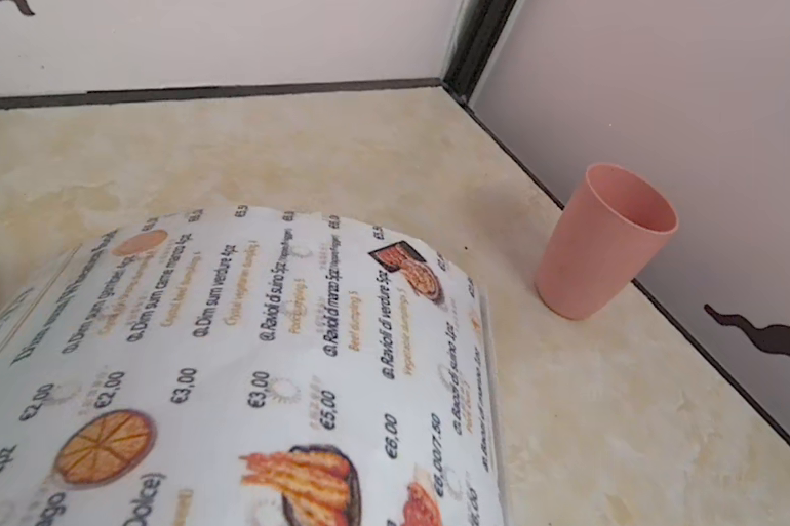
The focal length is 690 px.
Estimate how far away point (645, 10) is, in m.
0.674
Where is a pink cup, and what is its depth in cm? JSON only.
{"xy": [615, 225], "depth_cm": 49.7}
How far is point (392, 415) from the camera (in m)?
0.124
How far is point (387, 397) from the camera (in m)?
0.128
